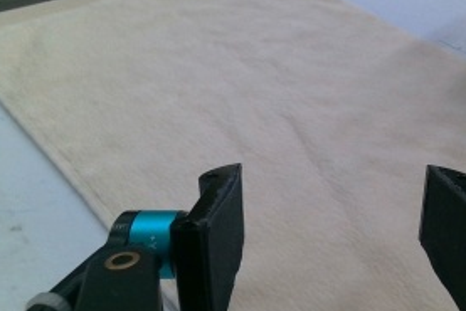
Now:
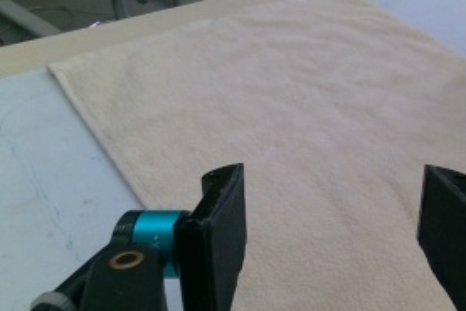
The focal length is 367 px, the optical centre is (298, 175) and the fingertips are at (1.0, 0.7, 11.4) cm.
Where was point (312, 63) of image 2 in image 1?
[222, 26]
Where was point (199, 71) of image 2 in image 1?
[108, 39]
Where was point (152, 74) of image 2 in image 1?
[60, 44]
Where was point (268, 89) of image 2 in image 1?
[176, 50]
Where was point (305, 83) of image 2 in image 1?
[214, 43]
